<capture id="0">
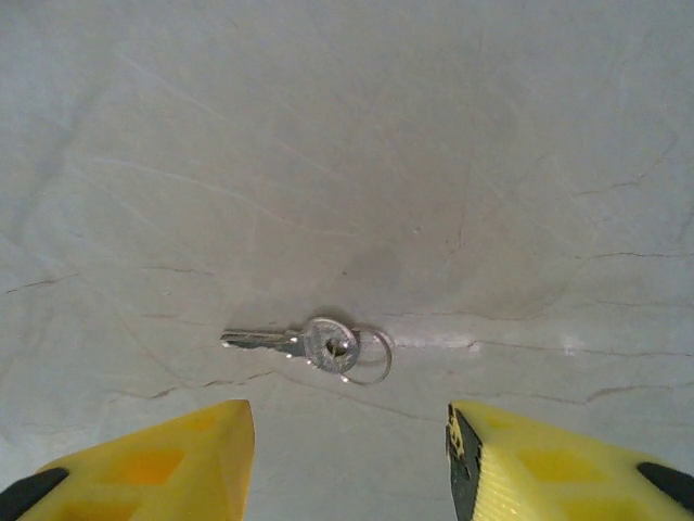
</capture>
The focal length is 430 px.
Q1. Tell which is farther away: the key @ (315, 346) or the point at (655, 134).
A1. the key @ (315, 346)

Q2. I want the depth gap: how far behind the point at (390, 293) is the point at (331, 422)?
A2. 20 mm

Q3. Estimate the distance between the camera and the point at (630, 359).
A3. 108 mm

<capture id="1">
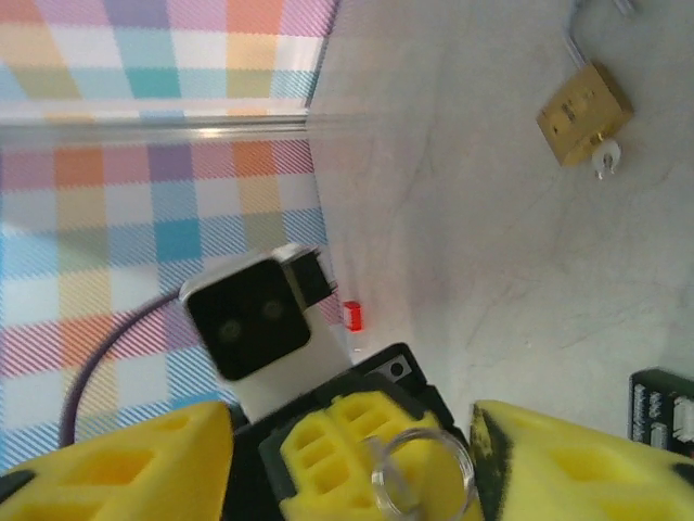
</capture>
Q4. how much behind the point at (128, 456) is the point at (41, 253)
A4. 721 mm

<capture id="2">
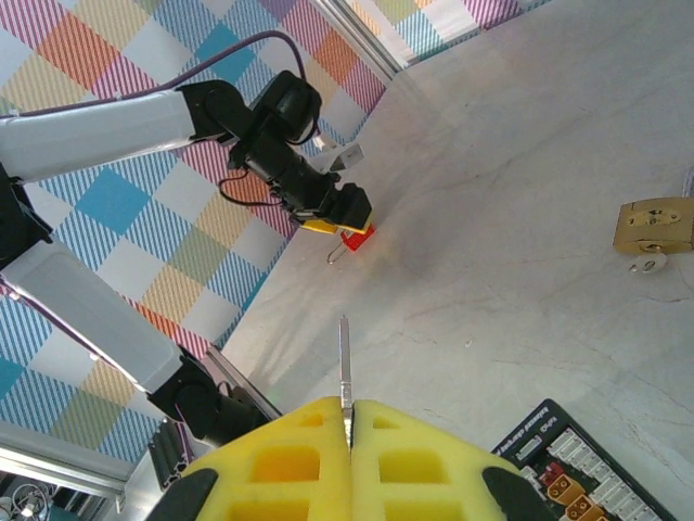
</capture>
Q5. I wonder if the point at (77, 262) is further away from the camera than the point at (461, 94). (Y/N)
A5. N

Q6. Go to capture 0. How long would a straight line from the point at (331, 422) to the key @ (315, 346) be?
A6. 28 mm

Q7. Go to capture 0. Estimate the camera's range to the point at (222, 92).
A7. 107 mm

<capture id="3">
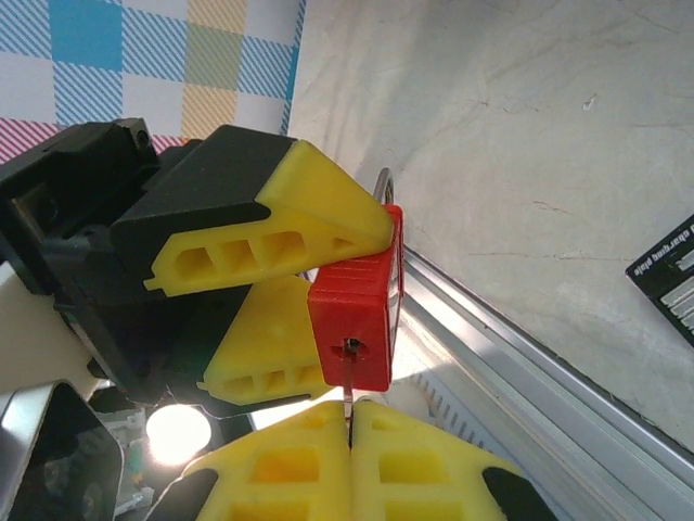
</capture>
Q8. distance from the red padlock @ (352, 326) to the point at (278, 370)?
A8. 44 mm

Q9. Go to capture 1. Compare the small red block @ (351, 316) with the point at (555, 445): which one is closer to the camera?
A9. the point at (555, 445)

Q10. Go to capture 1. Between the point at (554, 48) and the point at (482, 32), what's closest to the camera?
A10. the point at (554, 48)

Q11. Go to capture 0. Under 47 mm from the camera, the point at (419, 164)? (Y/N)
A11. N

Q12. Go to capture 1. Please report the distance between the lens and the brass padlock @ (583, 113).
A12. 244 mm

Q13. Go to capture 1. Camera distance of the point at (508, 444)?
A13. 72 mm

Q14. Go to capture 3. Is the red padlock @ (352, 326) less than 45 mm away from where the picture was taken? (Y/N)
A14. N

